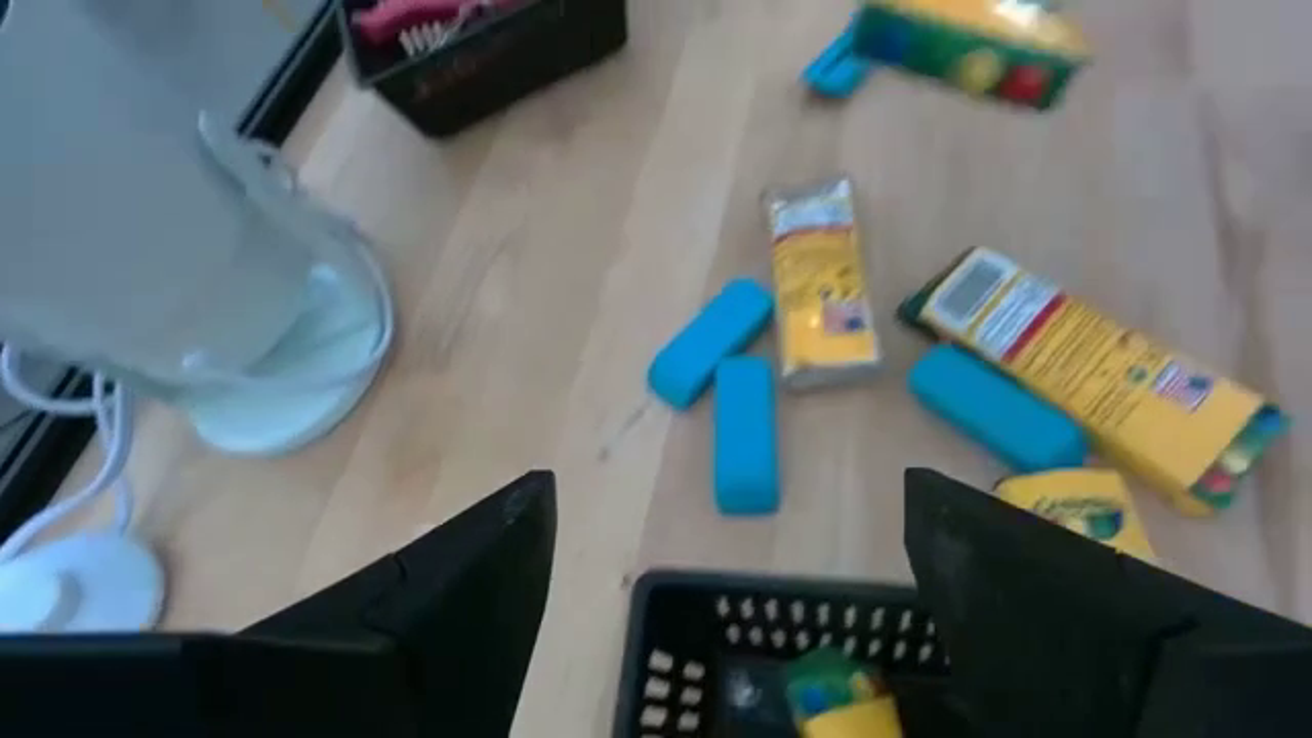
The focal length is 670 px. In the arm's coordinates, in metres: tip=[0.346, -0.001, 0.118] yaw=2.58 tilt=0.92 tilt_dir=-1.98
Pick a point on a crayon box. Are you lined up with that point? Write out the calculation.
Crayon box: at (831, 693)
Where the gripper would land if it went straight down: (763, 604)
Offset right in the image ≈ 0.016 m
Offset up in the image ≈ -0.020 m
Image right, in the arm's axes = (cos(yaw), sin(yaw)) = (cos(2.58), sin(2.58)) = (-0.846, 0.533)
Image up, in the arm's axes = (-sin(yaw), cos(yaw)) = (-0.533, -0.846)
Move = offset right × image right + offset up × image up = 0.016 × (-0.846, 0.533) + (-0.020) × (-0.533, -0.846) = (-0.003, 0.025) m
Goal = tip + move = (0.346, -0.001) + (-0.003, 0.025) = (0.343, 0.024) m
Length of the move = √((-0.003)² + 0.025²) = 0.025 m
Lined up (within 0.02 m)? 0.025 ≥ 0.02, so no
